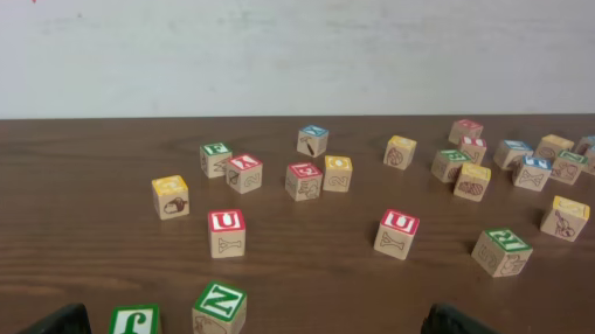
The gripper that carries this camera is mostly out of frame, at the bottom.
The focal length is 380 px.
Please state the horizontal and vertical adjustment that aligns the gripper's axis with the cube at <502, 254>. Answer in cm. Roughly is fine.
right 21 cm, down 12 cm

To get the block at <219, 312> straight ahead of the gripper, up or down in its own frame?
down

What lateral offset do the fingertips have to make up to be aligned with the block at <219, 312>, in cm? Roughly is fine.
left 2 cm

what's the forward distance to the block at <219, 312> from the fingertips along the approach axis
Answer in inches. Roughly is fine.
~5 in

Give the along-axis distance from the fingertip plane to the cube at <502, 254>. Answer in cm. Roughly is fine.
~19 cm

